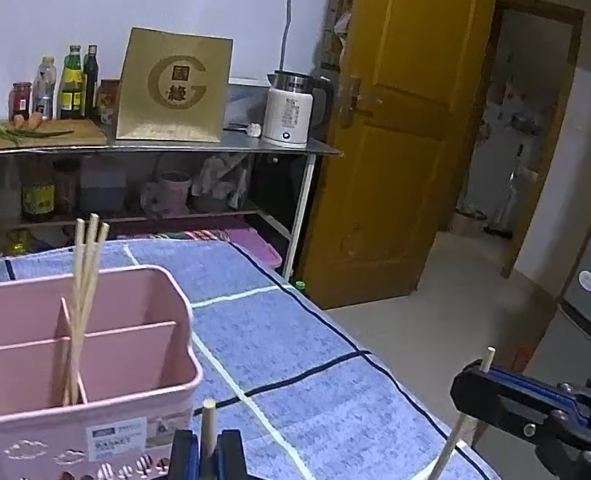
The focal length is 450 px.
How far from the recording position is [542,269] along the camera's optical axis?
2.815 m

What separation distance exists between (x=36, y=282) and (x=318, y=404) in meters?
0.275

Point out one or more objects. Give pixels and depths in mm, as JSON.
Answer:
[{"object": "pink divided utensil basket", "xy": [78, 393], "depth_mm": 234}]

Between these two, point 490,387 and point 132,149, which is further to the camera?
point 132,149

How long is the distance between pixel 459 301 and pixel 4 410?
2445mm

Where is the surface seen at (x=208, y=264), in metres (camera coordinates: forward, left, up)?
(0.607, 0.119, -0.034)

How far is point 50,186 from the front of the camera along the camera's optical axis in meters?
1.313

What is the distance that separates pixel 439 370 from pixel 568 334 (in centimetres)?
77.2

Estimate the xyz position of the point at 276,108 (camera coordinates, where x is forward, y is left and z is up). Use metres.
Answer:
(1.348, 0.045, 0.407)

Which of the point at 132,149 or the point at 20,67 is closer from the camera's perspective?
the point at 132,149

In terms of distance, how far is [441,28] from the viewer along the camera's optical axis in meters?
1.625

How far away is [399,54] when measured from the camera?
1.567 metres

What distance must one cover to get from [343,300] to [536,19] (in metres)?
2.902

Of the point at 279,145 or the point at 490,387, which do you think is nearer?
the point at 490,387

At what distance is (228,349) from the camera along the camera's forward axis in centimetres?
45.1

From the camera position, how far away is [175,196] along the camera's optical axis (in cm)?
156.9

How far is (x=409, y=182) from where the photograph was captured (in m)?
1.902

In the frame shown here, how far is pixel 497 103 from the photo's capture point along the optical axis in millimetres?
3405
